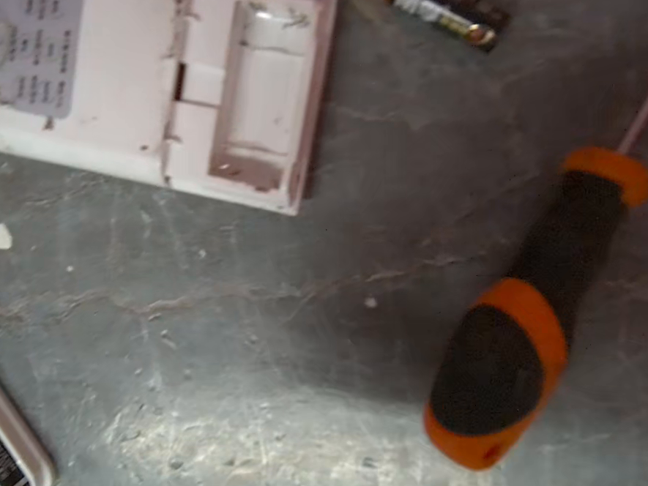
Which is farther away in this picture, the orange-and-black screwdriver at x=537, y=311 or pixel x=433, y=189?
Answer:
pixel x=433, y=189
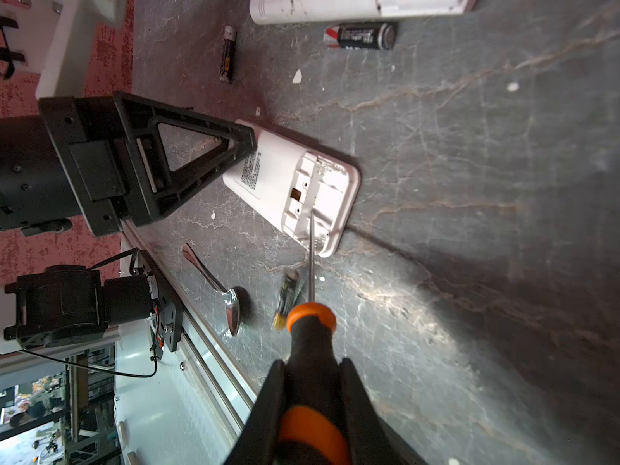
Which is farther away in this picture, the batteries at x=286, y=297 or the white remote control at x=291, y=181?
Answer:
batteries
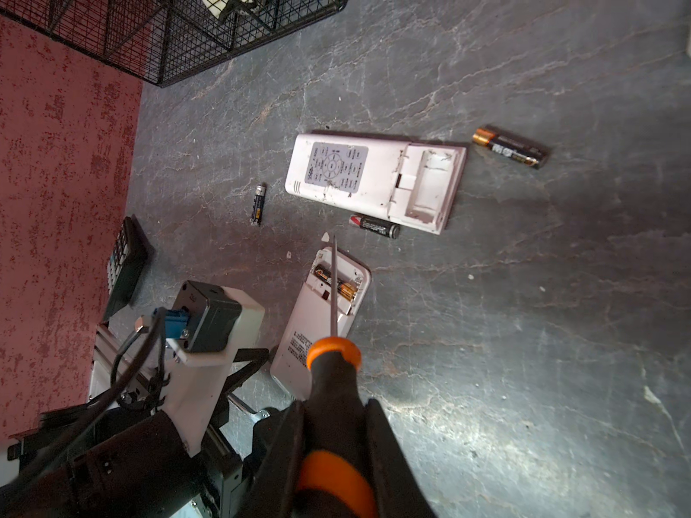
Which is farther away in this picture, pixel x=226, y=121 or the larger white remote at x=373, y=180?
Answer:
pixel x=226, y=121
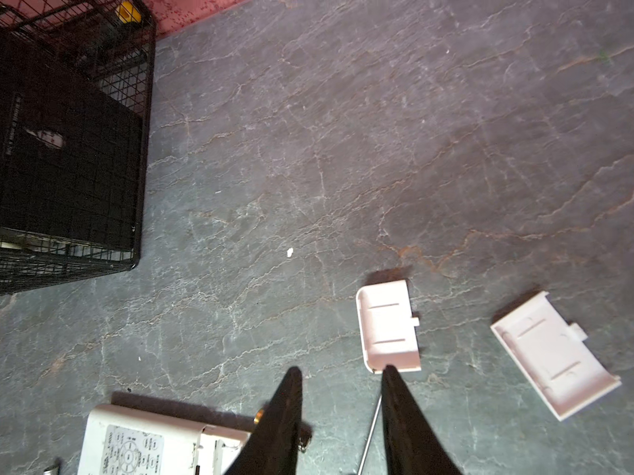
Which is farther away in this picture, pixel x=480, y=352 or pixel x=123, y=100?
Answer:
pixel x=123, y=100
